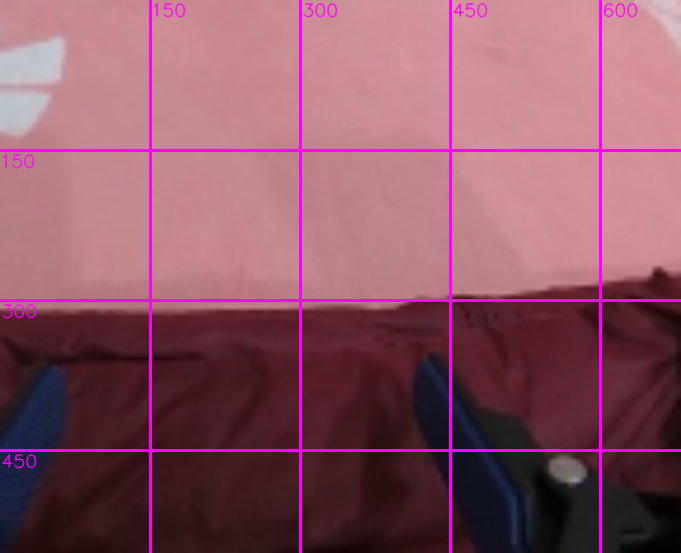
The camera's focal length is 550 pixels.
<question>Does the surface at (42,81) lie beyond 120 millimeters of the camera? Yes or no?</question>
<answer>Yes.</answer>
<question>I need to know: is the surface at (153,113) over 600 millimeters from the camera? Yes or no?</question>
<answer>No.</answer>
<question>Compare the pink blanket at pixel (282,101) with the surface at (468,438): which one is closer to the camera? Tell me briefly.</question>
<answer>The surface at (468,438) is closer to the camera.</answer>
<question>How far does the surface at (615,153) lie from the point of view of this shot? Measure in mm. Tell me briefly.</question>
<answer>309 millimeters, roughly.</answer>
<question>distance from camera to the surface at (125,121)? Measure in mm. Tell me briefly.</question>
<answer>255 millimeters.</answer>
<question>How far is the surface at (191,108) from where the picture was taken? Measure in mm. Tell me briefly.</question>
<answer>266 millimeters from the camera.</answer>
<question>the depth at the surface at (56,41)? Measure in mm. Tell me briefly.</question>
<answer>I'd estimate 269 millimeters.</answer>
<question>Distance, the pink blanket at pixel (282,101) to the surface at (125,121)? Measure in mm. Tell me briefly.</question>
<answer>About 84 millimeters, straight-line.</answer>
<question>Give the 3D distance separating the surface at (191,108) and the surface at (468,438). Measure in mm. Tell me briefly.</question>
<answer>About 231 millimeters, straight-line.</answer>
